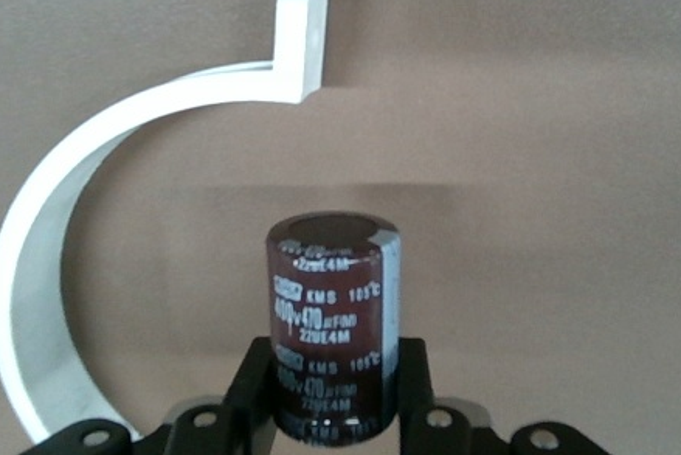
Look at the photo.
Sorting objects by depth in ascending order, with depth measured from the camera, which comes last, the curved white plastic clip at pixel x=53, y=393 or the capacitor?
the curved white plastic clip
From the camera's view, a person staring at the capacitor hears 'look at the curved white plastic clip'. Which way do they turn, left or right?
left
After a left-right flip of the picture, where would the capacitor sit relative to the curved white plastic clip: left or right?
left
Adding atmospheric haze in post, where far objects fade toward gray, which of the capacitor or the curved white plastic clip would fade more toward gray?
the curved white plastic clip
